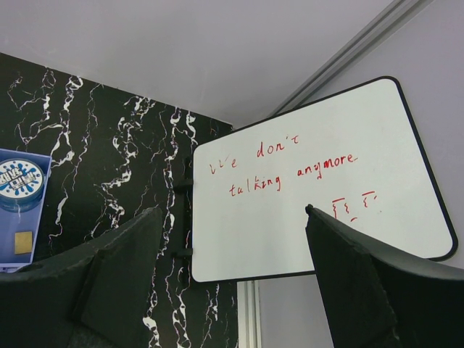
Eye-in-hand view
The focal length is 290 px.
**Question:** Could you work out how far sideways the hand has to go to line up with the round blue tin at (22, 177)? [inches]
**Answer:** left by 12.1

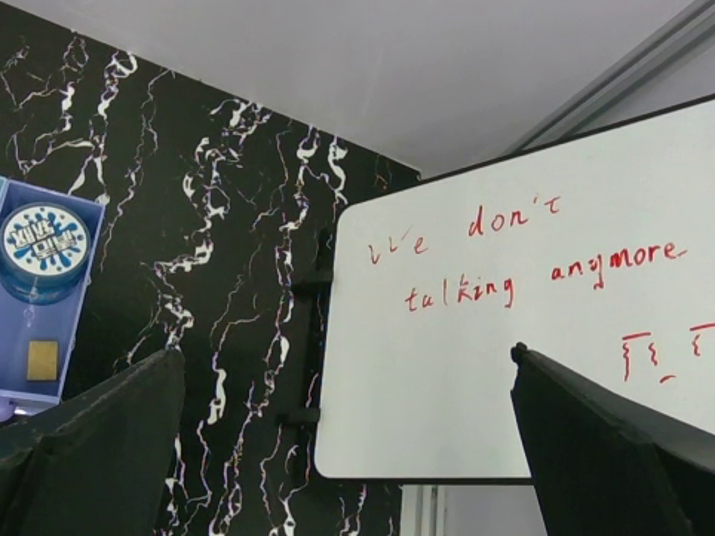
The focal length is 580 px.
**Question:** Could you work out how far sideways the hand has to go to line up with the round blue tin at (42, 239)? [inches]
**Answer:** left by 9.3

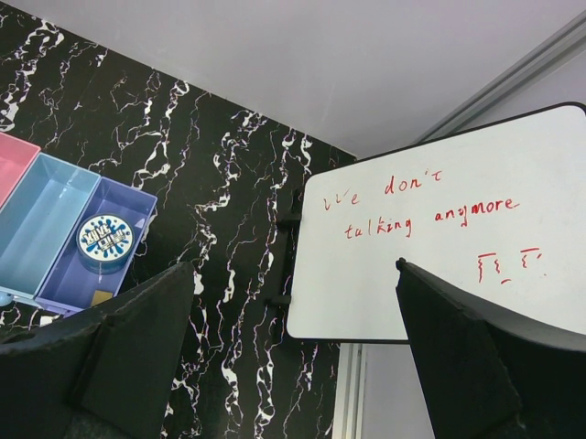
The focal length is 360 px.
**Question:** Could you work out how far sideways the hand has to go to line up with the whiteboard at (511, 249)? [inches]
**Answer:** right by 9.8

